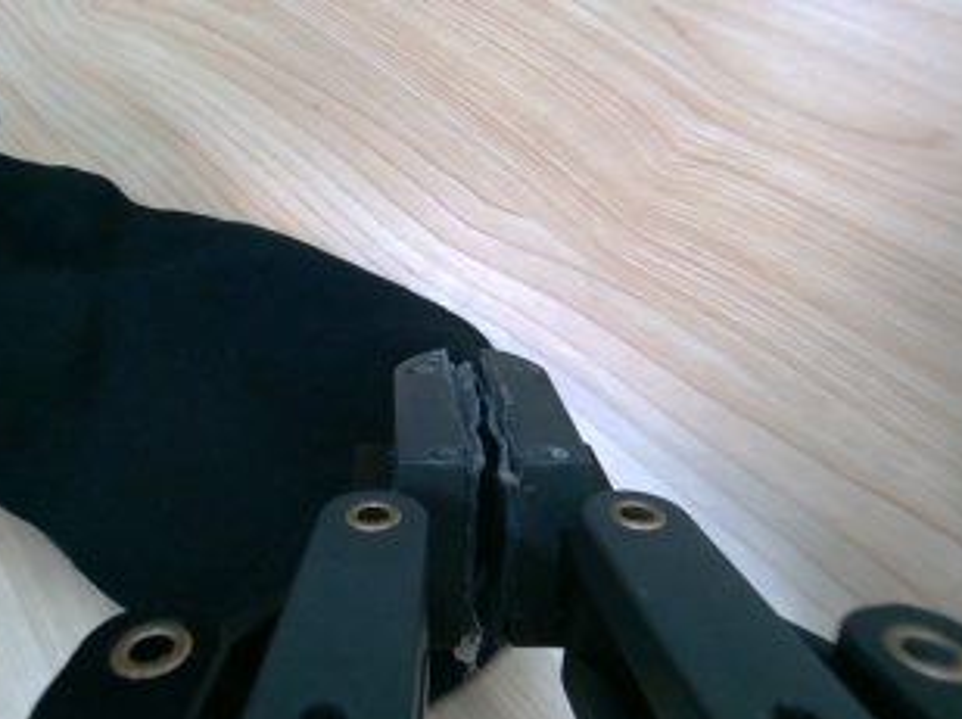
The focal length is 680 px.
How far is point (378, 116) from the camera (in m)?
0.23
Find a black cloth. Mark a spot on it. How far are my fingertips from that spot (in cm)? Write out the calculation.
Where the fingertips would meet: at (462, 424), depth ≈ 11.2 cm
Black cloth: at (129, 356), depth ≈ 17.8 cm
Forward = object depth − fingertip depth = 17.8 − 11.2 = 6.6 cm
Right of the fingertips ≈ -8.2 cm
Down from the fingertips ≈ -1.3 cm
Distance = √(forward² + right² + down²) = √(6.6² + (-8.2)² + (-1.3)²) = 10.6 cm
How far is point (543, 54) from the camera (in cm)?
22.6
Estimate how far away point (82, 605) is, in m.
0.16
